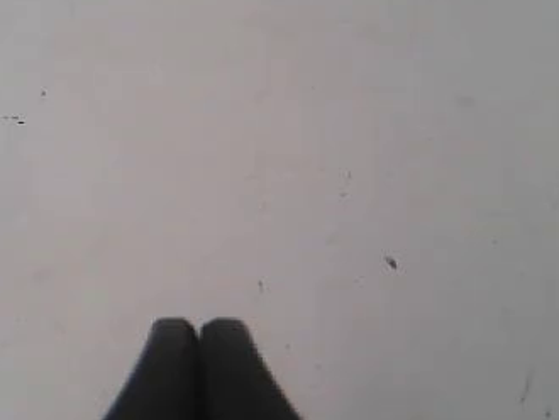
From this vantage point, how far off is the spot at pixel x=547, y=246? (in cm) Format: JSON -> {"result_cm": 26.4}
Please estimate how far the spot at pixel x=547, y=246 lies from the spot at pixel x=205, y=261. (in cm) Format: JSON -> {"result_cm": 10.3}
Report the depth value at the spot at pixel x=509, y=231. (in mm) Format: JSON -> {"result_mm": 267}
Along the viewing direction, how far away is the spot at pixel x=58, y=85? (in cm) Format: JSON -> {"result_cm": 31.4}
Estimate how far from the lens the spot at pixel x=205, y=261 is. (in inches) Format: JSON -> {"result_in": 10.2}
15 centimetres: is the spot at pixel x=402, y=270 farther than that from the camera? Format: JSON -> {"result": true}
